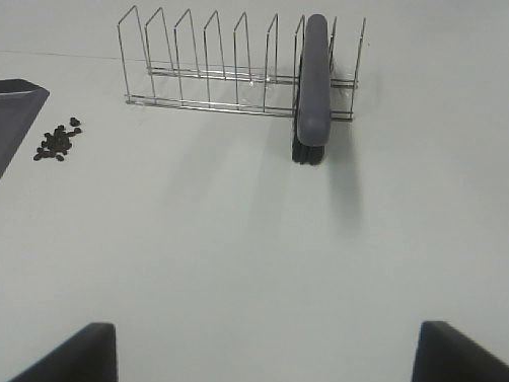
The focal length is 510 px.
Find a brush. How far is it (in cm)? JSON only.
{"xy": [312, 96], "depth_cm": 42.9}
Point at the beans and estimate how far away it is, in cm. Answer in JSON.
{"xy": [58, 141], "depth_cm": 61.7}
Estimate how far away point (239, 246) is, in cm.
49.5
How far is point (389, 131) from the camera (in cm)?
62.9
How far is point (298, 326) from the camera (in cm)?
43.0
